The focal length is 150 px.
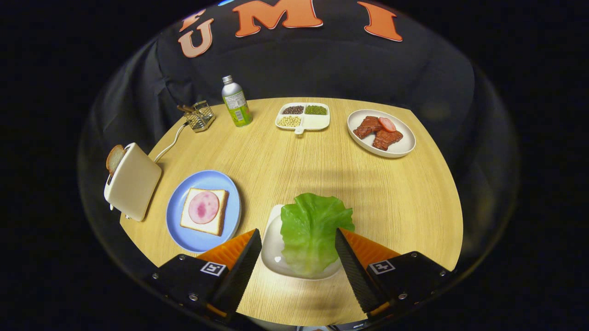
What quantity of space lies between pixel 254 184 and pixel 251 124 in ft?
0.87

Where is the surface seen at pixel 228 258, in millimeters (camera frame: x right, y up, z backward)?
(-51, -72, -83)

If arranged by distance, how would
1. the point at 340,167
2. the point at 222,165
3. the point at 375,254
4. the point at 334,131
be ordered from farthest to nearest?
the point at 334,131
the point at 222,165
the point at 340,167
the point at 375,254

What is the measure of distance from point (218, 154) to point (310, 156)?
0.26 meters

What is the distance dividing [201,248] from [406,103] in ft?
2.83

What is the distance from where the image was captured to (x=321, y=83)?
1.710 feet

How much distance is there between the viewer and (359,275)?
6.6 centimetres

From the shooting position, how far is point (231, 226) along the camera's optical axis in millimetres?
239

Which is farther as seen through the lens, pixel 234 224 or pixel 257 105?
pixel 257 105

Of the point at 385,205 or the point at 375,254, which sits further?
the point at 385,205

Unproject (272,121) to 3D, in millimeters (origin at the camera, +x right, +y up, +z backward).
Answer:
(-82, 185, -455)

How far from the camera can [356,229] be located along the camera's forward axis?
23.1cm

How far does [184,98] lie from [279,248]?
115.6 cm

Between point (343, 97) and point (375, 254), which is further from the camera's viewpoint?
point (343, 97)

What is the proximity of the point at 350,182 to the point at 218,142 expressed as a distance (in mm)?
399

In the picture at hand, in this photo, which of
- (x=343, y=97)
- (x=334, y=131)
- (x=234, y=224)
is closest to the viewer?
(x=234, y=224)

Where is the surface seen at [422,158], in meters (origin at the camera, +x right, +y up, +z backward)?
(0.334, 0.039, -0.305)

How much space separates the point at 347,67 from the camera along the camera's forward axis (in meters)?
0.42

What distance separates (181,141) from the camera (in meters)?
0.46

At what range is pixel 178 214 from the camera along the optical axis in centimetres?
25.6

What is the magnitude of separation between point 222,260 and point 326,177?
258mm

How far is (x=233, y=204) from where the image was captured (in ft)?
0.87

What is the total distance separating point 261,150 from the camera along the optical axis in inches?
14.77
